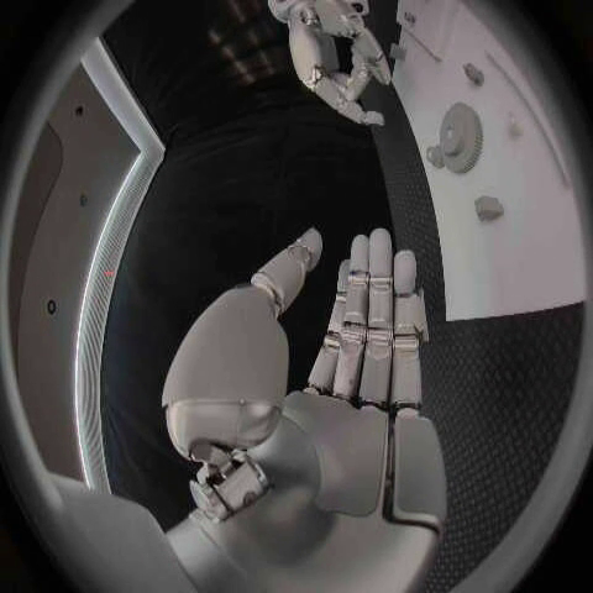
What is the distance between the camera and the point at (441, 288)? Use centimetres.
Roughly 16.2 cm
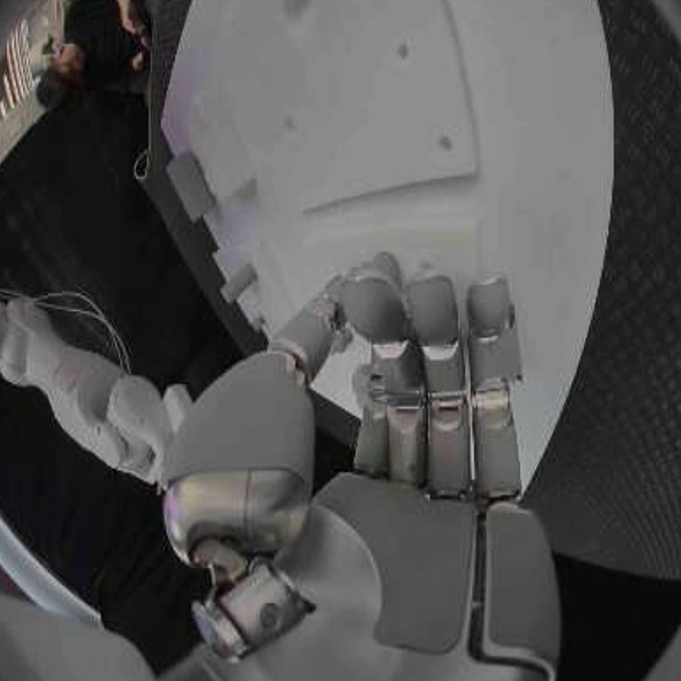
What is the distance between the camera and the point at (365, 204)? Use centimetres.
Roughly 11.9 cm
